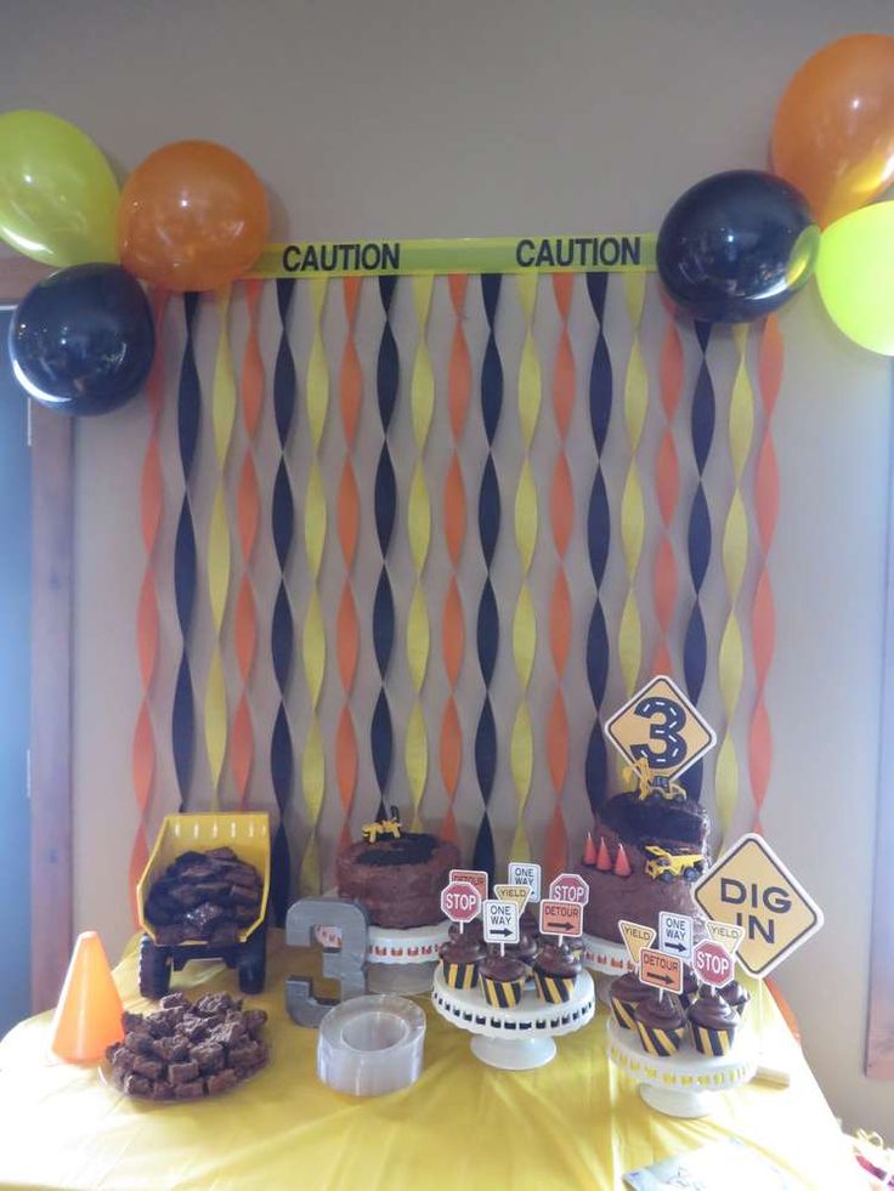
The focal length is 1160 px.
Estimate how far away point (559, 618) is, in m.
2.193
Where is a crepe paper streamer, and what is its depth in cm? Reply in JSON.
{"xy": [284, 611], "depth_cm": 224.5}
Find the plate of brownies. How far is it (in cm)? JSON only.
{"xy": [187, 1049], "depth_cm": 171.9}
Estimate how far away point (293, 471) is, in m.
2.251
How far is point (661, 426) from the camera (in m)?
2.181
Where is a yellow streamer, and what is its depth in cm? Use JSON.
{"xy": [313, 603], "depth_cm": 223.1}
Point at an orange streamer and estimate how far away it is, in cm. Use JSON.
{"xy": [148, 611], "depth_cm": 226.9}
